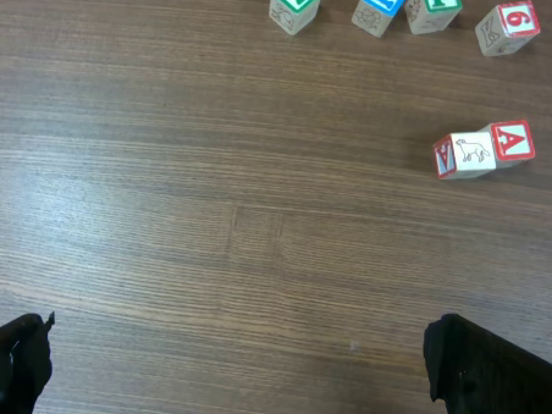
1. Compute the depth of the pale wooden cube at pixel 465,161 in camera coordinates. Use centimeters. No need to be exact. Reply in plain English.
The photo places the pale wooden cube at pixel 465,161 at a depth of 29 cm.
2. Could you tell me how far to the left or right the pale wooden cube at pixel 465,161 is from the fingers, in centimeters? No need to be exact. Reply in plain English.
To line the gripper up with the pale wooden cube at pixel 465,161, it needs to move 16 cm right.
